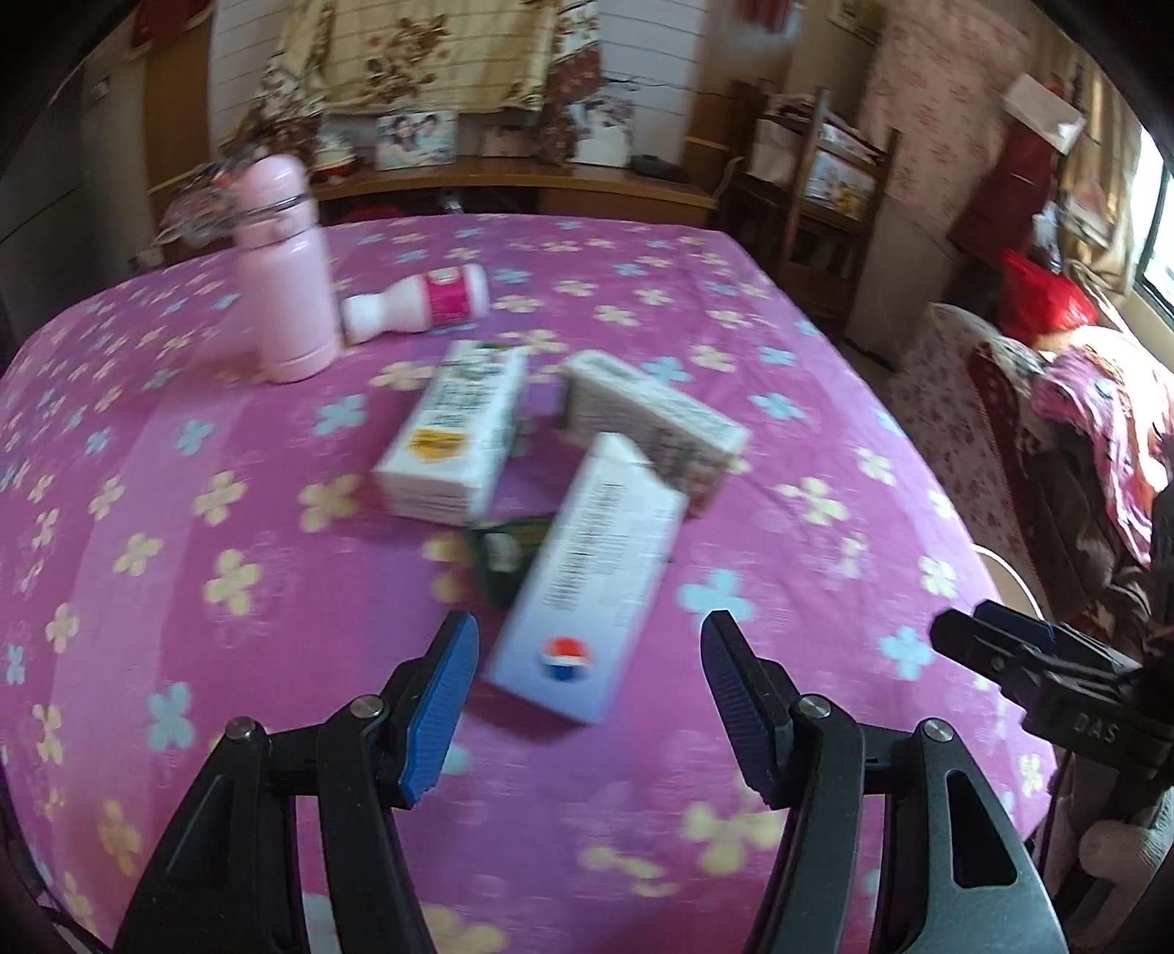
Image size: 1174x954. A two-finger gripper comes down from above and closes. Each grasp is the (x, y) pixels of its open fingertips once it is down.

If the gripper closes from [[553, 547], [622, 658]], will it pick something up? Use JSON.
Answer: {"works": false, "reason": "too_narrow"}

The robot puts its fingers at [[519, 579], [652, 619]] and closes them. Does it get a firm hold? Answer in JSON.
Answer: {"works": true}

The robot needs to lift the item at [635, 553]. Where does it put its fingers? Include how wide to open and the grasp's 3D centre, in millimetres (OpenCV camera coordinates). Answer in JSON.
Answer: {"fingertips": [[517, 549], [668, 625]], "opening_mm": 77, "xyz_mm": [3, 37, 199]}

